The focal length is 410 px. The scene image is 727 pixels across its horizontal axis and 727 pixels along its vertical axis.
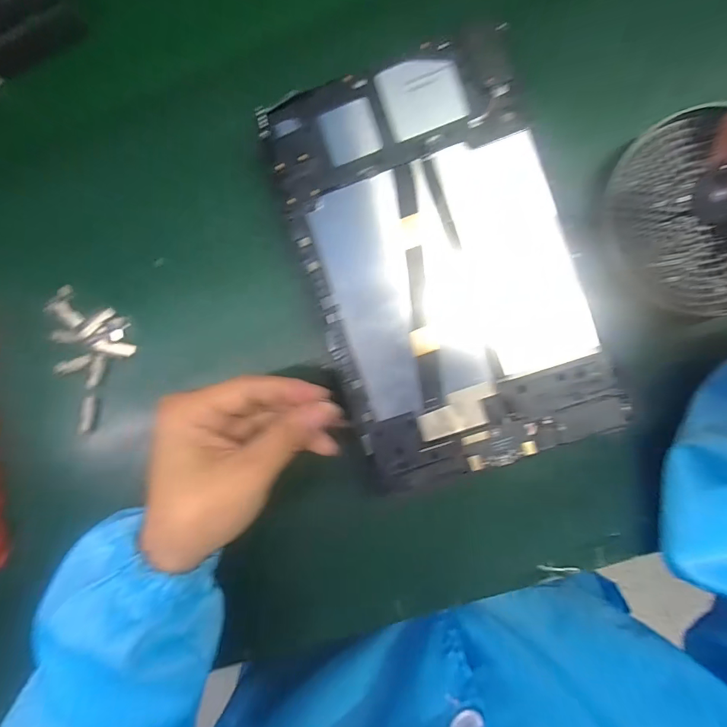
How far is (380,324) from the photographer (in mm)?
244

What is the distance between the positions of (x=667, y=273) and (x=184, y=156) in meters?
0.316

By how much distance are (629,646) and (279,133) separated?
36.9cm

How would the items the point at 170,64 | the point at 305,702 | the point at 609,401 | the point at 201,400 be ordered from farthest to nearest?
the point at 170,64
the point at 305,702
the point at 609,401
the point at 201,400

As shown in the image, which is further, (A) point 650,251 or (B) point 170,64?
(B) point 170,64

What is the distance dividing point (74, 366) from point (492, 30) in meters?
0.336

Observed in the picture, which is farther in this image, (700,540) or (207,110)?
(207,110)

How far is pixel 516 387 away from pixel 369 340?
88mm

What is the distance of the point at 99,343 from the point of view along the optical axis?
28.4cm

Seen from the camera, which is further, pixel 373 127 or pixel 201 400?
pixel 373 127

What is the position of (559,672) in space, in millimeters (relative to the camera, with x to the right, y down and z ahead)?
(109, 172, 231)

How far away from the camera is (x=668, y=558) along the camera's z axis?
24.0cm

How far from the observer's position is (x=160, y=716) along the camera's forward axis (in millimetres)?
203

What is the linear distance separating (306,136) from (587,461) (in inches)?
10.38

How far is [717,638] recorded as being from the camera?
0.839ft

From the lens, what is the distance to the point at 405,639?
279 millimetres

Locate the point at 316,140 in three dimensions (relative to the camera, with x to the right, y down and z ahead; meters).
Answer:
(-0.027, -0.131, 0.242)

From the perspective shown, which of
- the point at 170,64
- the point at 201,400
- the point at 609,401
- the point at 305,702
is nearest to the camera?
the point at 201,400

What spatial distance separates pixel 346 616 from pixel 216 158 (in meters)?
0.338

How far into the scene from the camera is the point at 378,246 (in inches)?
9.43

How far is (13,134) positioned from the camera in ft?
0.951

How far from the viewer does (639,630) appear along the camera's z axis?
25.8 centimetres

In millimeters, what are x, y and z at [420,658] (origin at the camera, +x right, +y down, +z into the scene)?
(35, 184, 257)
